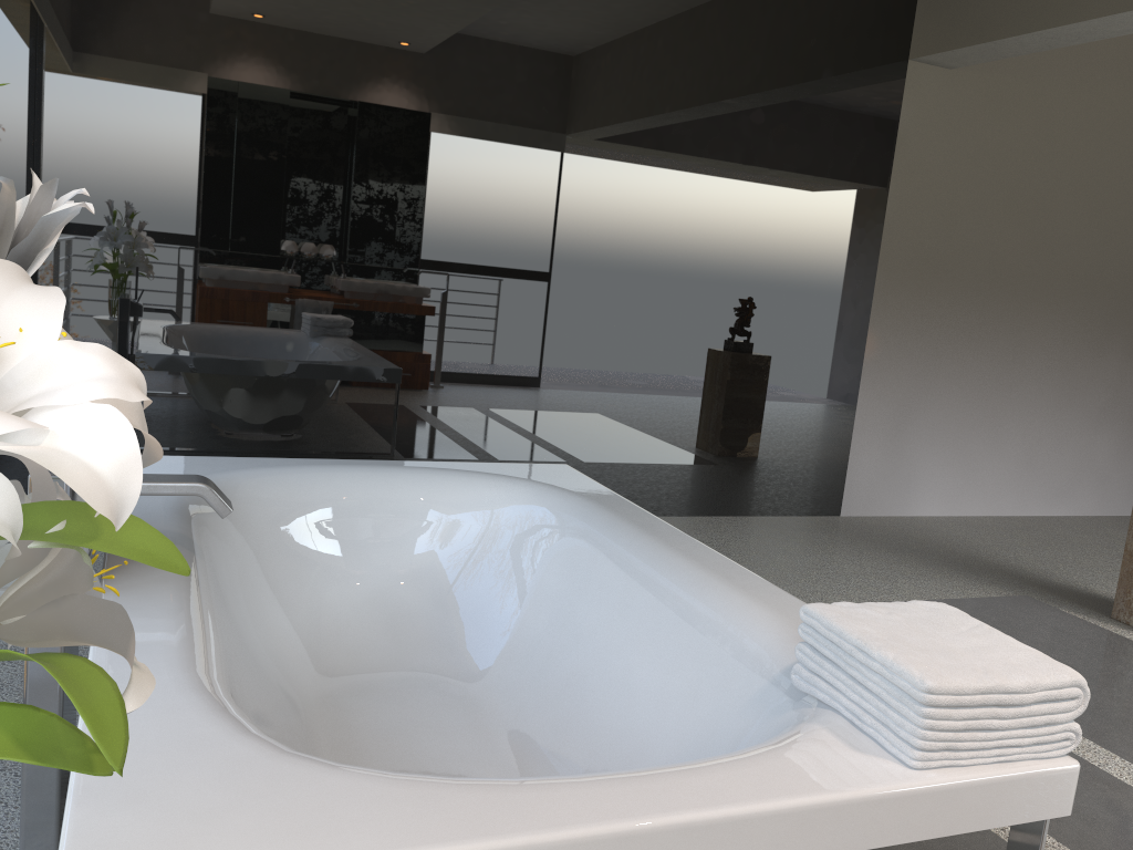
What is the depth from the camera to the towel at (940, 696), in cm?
152.3
